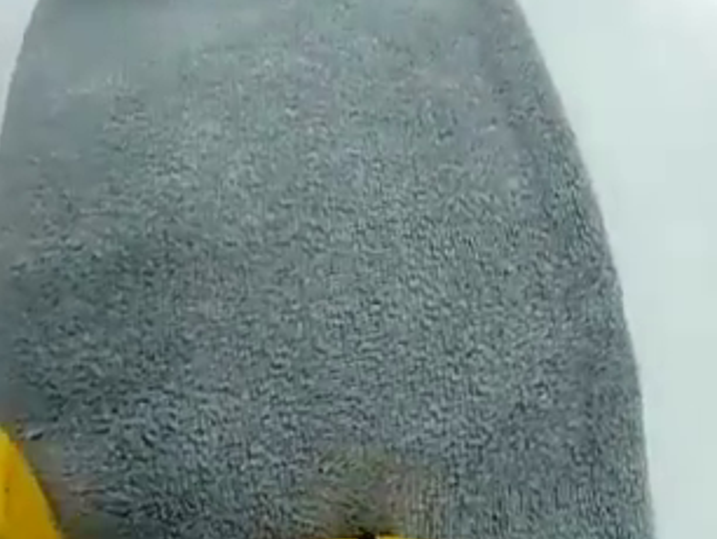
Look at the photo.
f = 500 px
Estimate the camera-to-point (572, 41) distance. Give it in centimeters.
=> about 18.5 cm
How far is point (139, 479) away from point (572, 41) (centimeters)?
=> about 22.4 cm
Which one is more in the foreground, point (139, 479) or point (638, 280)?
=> point (139, 479)
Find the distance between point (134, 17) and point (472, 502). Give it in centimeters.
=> about 18.4 cm
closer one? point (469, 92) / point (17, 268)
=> point (17, 268)
